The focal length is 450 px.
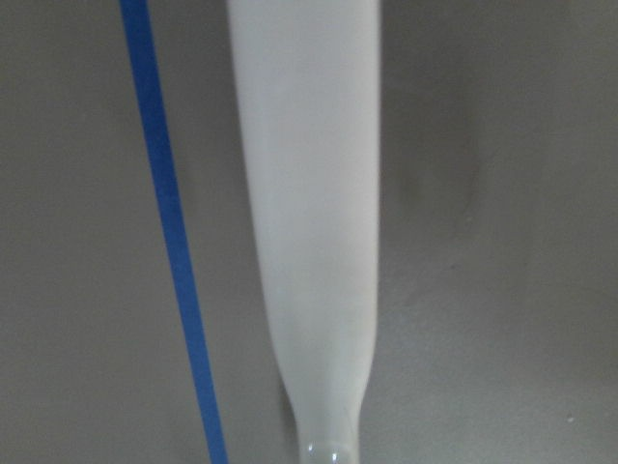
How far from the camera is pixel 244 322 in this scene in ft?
0.700

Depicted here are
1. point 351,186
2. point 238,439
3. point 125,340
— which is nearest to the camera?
point 351,186

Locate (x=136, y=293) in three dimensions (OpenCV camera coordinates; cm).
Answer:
(-8.1, 2.9, 20.9)

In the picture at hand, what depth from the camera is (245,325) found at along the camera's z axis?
0.214 metres

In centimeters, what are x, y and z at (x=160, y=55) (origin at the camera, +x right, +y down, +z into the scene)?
(-5.5, -6.5, 16.5)

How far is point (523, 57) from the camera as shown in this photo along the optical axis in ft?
0.530

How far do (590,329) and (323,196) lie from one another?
0.474 feet

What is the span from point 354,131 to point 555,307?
0.126 metres

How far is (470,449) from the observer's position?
244 mm

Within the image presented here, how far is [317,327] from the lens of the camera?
0.622ft

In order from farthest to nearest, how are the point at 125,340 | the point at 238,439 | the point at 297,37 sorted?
the point at 238,439, the point at 125,340, the point at 297,37

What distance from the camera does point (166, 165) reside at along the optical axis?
0.182 meters

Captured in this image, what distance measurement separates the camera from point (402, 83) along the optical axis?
16.7 cm

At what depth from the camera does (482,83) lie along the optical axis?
0.166 m

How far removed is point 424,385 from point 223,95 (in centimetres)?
16.8

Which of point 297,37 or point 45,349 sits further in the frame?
point 45,349

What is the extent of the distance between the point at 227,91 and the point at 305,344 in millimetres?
108

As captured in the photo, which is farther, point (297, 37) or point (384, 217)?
point (384, 217)

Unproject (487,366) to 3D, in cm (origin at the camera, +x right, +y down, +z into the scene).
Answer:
(8.7, 6.7, 22.1)

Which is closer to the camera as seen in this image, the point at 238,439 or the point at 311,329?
the point at 311,329

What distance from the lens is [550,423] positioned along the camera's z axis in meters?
0.235

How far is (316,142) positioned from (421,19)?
5.6 centimetres
